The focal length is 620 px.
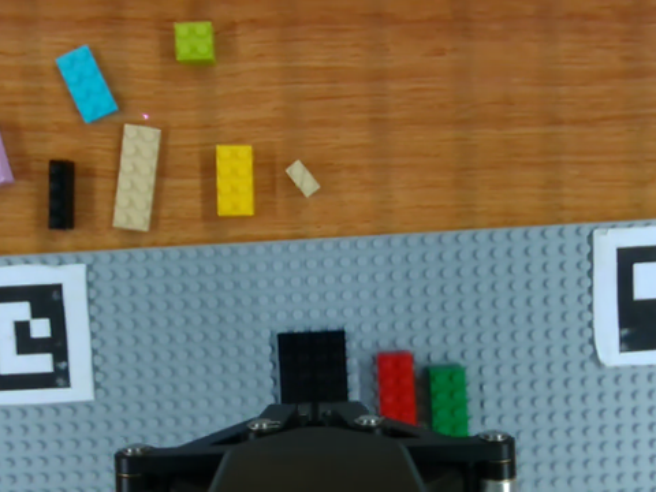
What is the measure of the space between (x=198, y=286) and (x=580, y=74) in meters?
0.20

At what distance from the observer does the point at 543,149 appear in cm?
29.0

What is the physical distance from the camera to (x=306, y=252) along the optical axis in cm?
29.0

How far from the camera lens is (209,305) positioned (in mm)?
290

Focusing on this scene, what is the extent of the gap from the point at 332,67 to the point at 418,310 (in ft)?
0.40

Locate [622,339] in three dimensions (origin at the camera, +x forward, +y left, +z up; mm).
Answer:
(293, -139, -44)

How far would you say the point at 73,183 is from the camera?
0.28 m

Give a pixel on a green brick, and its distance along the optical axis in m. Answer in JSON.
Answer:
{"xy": [448, 398], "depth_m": 0.283}

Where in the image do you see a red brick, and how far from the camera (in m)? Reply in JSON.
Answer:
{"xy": [394, 387], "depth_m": 0.283}

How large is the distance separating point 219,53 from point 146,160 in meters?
0.06

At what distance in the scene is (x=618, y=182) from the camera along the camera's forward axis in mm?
292

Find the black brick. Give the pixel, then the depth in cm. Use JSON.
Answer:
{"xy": [313, 368], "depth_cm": 28.5}

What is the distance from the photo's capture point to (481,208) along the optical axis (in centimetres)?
29.1

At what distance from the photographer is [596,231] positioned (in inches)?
11.42

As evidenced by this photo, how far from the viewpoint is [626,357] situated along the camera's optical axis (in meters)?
0.29

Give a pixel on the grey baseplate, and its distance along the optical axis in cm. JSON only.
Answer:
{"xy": [286, 295], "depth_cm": 29.2}

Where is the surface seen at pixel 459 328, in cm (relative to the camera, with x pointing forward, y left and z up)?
(29.3, -6.3, -3.9)

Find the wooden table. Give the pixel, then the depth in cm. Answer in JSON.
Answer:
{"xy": [494, 123], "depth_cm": 28.9}

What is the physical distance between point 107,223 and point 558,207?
212mm
